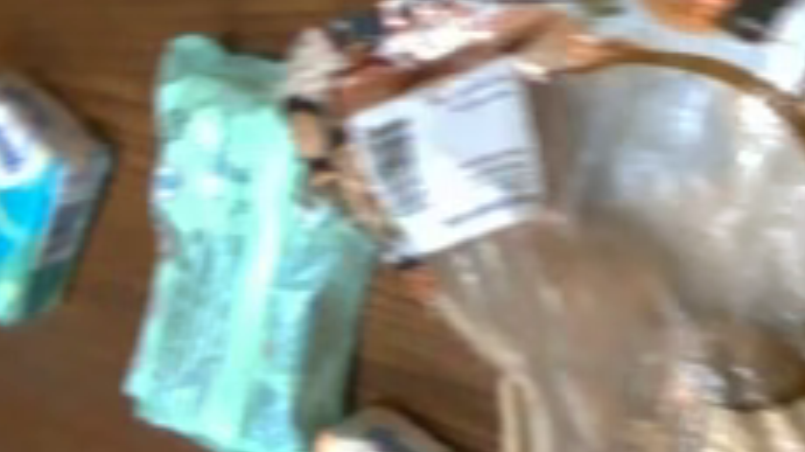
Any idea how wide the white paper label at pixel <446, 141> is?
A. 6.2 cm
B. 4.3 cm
B.
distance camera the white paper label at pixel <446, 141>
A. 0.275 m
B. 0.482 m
A.
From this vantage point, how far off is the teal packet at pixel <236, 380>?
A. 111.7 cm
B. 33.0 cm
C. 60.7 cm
B.
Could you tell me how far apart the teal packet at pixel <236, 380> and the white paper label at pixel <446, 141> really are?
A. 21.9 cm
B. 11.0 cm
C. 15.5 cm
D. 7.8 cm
B.
